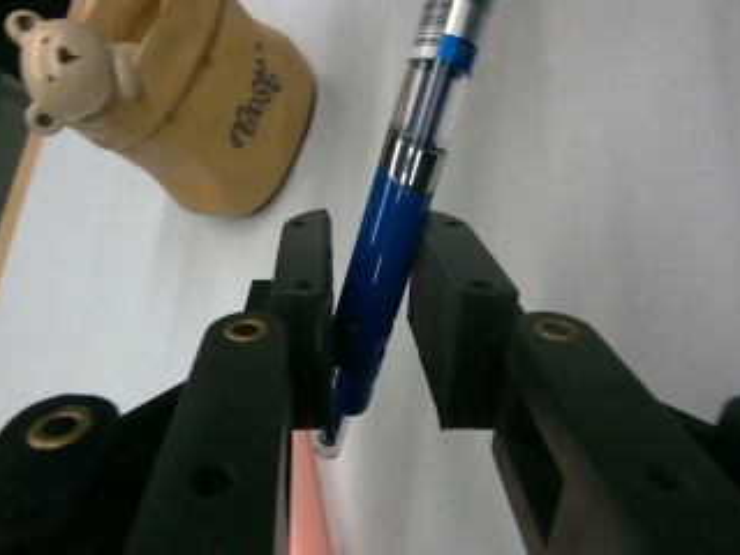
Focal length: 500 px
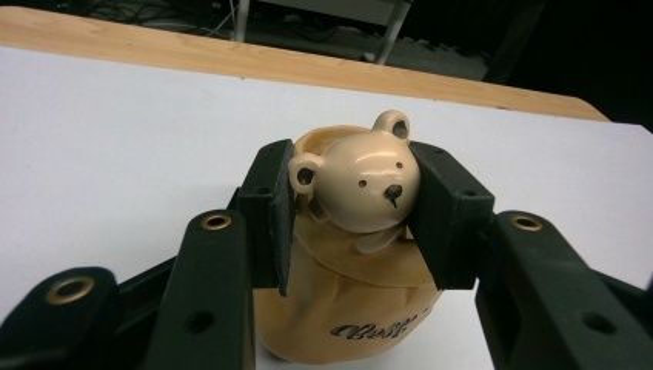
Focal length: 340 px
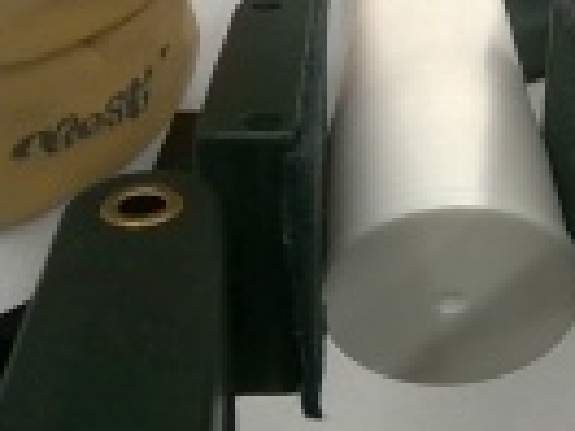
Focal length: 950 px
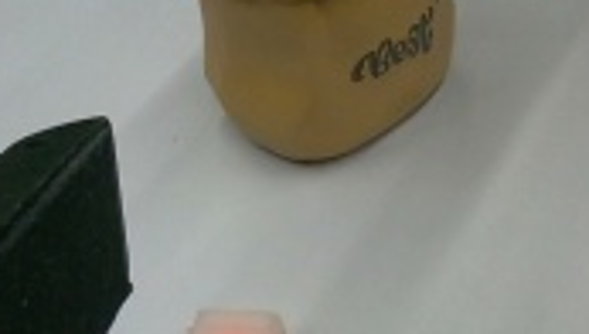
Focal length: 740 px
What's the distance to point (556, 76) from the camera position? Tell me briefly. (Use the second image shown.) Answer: 1.175 m or so.
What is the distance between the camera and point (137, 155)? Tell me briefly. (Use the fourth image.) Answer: Estimated at 0.264 m.
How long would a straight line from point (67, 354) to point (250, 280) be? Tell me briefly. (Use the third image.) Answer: 0.023 m or so.
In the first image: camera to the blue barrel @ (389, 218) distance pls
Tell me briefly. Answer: About 0.096 m.
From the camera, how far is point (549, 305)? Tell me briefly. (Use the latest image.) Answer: Approximately 0.190 m.
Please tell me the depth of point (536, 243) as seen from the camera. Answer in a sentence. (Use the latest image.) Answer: Its depth is about 0.204 m.
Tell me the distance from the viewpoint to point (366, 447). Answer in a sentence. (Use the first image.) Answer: I'd say 0.163 m.
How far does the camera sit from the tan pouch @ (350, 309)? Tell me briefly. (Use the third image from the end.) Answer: Maybe 0.101 m.
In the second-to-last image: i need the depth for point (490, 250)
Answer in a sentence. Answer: The depth is 0.085 m.
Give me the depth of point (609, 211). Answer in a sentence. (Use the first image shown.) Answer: It's 0.143 m away.
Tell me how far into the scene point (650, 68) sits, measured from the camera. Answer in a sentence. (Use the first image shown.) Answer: I'd estimate 0.147 m.
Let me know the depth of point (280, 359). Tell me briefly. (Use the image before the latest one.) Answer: Roughly 0.083 m.
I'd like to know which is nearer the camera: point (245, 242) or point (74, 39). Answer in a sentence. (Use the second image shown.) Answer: I'd say point (245, 242).
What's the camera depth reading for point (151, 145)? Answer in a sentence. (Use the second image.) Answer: The camera is 0.208 m from point (151, 145).
